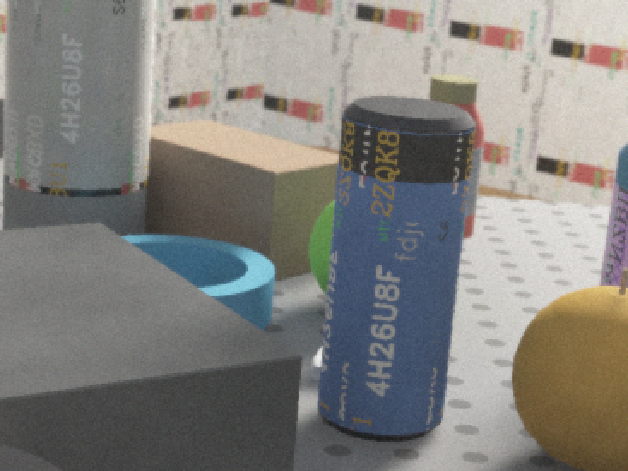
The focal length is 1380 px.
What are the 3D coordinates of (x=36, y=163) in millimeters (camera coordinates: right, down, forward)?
(-143, -37, 735)

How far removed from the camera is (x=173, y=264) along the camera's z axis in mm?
730

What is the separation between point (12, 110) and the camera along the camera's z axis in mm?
739

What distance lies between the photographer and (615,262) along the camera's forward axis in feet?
2.199

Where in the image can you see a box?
(238, 190)

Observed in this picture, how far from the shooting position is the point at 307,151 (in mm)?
789

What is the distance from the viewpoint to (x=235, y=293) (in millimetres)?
654

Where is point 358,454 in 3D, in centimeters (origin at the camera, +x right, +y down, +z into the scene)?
(1.8, 8.7, 54.7)

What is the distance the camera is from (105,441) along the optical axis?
0.436 meters

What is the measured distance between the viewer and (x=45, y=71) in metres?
0.721

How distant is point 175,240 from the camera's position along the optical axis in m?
0.731

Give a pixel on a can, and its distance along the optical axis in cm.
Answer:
[394, 266], 53.6 cm
